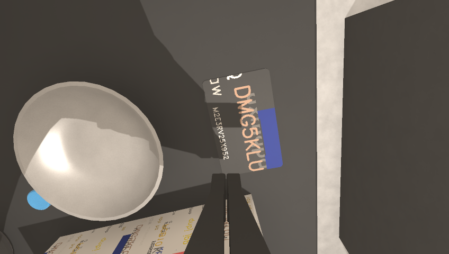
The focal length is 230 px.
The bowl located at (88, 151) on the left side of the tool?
Yep.
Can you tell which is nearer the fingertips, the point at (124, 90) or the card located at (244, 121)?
The card located at (244, 121).
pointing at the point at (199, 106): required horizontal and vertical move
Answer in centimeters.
Left 2 centimetres, up 5 centimetres.
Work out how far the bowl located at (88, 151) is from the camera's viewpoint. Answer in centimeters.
20 centimetres.
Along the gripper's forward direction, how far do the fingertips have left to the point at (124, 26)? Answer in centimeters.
4 centimetres.
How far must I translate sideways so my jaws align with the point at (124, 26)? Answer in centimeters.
Left 8 centimetres.
